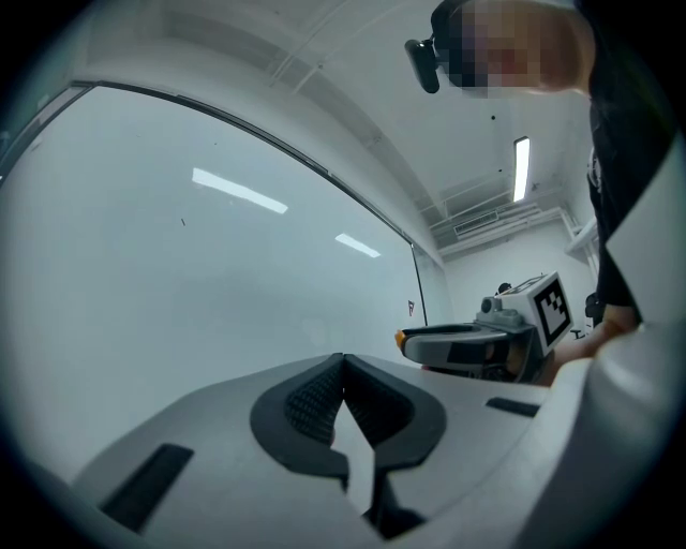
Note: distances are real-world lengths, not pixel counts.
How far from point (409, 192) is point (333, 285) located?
2995 mm

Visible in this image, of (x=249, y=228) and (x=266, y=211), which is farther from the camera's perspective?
(x=266, y=211)

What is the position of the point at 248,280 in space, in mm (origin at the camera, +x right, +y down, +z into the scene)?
(-129, 8, 202)

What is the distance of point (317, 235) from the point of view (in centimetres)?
31.9

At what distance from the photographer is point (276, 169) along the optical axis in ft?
0.92

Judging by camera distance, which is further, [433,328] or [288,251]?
[288,251]

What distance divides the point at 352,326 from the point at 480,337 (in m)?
0.23

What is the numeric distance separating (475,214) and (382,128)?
2643 mm

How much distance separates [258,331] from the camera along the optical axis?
193 millimetres

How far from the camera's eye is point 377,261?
1.541 ft

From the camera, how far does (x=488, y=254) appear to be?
2.95m

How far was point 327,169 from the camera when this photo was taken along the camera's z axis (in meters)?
1.08

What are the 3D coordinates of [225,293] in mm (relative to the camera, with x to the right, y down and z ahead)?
(-147, 23, 176)

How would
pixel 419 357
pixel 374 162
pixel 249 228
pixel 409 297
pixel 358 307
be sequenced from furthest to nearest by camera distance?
pixel 374 162
pixel 409 297
pixel 358 307
pixel 249 228
pixel 419 357

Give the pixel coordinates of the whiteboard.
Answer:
(162, 280)

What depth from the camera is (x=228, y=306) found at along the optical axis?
17.5 cm

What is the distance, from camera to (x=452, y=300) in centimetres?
316.0

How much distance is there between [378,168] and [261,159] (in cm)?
215.0
